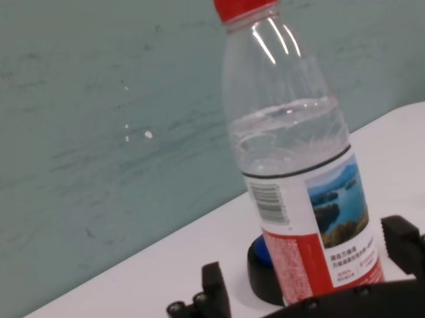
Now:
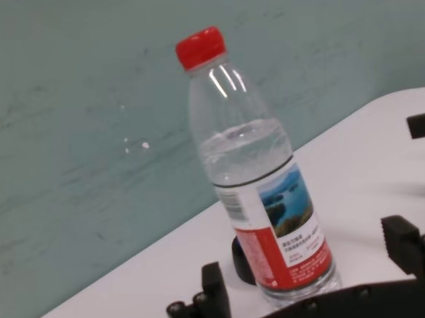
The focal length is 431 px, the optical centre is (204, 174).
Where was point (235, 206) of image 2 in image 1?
[272, 204]
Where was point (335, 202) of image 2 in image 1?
hidden
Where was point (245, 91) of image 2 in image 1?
[300, 56]
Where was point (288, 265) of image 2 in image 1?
[335, 285]
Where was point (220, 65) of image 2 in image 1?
[268, 18]
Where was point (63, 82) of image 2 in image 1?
[60, 53]
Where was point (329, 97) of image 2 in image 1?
[350, 100]
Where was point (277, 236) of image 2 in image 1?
[325, 246]
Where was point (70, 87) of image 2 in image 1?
[68, 60]
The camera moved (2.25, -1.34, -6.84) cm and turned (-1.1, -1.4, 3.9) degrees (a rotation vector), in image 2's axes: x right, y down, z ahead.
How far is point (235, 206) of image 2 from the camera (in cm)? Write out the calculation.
Same point in image 1: (272, 204)
Lens distortion: small
Without the rotation = (272, 204) rotated by (1.1, 1.4, -3.9) degrees = (284, 191)
Shift in x = 284 - 235 = 49 px
Pixels from centre = 284 - 204 = 80 px
Depth = (focal length × move right - pixels from centre × move ahead) / shift = (431 × 2.25 - 80 × (-6.84)) / 49 = (969.75 - (-547.2)) / 49 = 1516.95 / 49 = 31.0 cm
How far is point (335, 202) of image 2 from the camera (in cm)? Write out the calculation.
Same point in image 1: hidden, so can't triangulate
Estimated depth ≈ 49.4 cm
